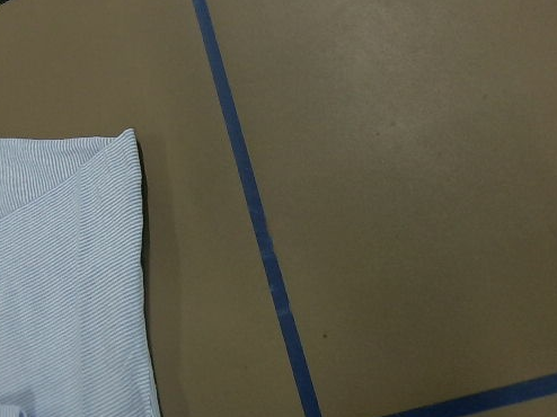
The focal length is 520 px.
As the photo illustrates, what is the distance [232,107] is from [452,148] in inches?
5.85

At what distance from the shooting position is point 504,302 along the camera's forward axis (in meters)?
0.295

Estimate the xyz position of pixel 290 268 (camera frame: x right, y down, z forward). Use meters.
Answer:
(0.007, 0.038, 0.331)

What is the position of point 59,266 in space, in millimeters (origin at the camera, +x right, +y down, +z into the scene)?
(-159, 42, 371)

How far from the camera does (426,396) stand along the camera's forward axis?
0.295 meters

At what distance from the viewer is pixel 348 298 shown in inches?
12.50

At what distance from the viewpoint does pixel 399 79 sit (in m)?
0.339

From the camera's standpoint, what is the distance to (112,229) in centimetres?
36.2

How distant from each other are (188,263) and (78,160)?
0.125 metres

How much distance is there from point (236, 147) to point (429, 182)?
12.9cm

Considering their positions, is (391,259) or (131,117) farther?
(131,117)

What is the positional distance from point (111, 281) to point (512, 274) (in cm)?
25.2

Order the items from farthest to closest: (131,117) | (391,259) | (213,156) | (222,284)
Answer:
(131,117), (213,156), (222,284), (391,259)

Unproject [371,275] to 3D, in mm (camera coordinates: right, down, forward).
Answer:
(56, 41, 317)

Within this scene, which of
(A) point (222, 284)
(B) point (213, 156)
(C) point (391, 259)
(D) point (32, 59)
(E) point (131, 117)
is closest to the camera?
(C) point (391, 259)

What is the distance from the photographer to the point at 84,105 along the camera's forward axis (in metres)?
0.401

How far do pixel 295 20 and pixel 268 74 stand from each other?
4.3 cm

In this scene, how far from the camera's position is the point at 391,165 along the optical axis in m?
0.328

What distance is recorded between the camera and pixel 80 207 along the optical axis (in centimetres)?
37.7

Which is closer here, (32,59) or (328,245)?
(328,245)

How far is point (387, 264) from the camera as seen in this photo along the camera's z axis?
31.6 cm

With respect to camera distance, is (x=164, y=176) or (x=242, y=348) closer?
(x=242, y=348)

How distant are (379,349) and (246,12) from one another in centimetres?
25.0
